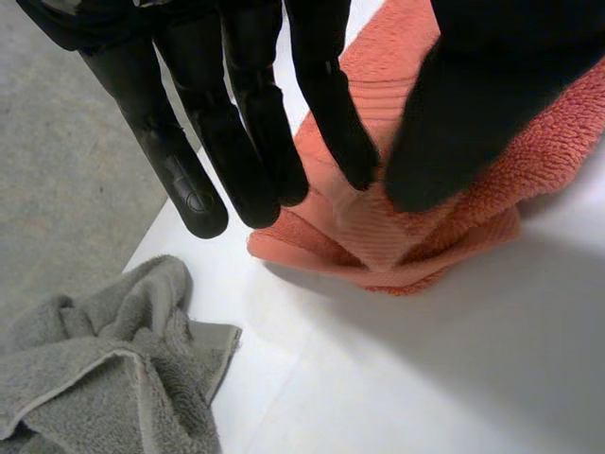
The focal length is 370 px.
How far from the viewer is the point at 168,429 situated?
20.3 centimetres

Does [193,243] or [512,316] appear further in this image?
[193,243]

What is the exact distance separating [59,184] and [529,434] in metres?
0.678

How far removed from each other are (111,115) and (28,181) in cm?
16.1

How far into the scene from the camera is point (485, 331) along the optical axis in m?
0.152

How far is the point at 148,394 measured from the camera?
0.670 feet

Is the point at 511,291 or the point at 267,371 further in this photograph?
the point at 267,371

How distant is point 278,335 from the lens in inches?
9.04

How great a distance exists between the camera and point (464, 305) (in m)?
0.163

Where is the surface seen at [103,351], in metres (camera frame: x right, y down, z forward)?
(-0.129, 0.078, 0.238)

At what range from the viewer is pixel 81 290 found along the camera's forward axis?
2.092ft

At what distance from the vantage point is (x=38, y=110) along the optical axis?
55.9 cm

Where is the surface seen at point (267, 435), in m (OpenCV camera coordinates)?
(-0.019, 0.107, 0.193)

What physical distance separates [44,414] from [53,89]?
20.23 inches

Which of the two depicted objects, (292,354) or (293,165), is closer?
(293,165)

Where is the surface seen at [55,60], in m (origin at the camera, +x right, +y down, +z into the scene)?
(-0.377, -0.258, 0.558)

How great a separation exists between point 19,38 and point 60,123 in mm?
122

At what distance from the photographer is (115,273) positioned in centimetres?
65.9

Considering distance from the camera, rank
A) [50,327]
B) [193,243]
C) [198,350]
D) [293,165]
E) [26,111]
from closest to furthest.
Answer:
[293,165]
[198,350]
[50,327]
[193,243]
[26,111]

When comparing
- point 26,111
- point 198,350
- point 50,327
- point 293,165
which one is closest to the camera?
point 293,165

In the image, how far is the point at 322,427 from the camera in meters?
0.174
